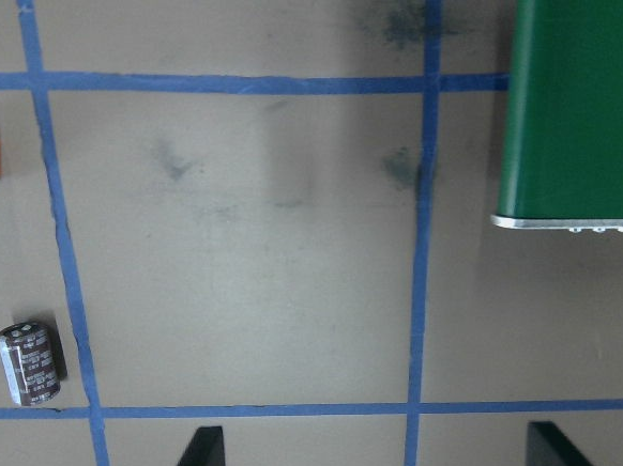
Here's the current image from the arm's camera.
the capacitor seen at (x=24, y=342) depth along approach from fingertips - 6 in
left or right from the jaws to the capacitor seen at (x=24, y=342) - left
